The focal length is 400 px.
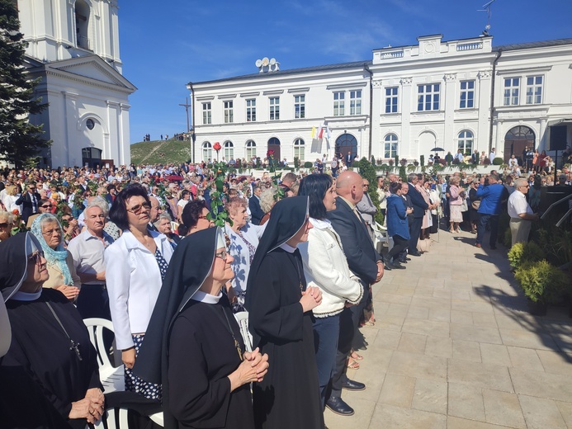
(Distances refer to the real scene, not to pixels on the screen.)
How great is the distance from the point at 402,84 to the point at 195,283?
36613mm

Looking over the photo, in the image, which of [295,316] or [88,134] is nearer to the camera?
[295,316]

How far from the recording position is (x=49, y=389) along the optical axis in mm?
2158

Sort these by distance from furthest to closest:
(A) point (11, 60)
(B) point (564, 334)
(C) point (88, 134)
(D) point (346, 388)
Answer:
(C) point (88, 134) → (A) point (11, 60) → (B) point (564, 334) → (D) point (346, 388)

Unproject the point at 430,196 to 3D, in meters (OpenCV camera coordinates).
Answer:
(4.33, -0.53, 11.84)

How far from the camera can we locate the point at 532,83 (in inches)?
1241

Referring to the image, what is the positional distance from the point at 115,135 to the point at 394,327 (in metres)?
35.5

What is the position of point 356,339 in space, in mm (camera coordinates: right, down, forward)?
(936, 1648, 5207)

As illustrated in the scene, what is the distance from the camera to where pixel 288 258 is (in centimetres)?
275

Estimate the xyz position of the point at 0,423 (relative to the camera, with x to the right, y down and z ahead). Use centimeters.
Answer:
(-112, 82, 155)

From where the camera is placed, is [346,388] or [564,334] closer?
[346,388]

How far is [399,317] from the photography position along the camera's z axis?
6.12 meters

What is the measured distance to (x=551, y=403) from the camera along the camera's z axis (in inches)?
150

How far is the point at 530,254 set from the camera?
7.02 metres

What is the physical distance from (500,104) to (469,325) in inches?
1272

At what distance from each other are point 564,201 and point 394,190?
11.0 feet

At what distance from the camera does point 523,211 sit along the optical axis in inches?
322

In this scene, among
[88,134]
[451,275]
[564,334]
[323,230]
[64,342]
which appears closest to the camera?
[64,342]

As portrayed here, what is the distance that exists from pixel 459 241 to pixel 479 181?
4.34 metres

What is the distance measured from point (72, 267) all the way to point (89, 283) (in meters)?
0.47

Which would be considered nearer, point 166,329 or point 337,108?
point 166,329

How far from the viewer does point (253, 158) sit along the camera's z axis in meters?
41.0

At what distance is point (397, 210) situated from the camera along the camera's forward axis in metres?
8.24
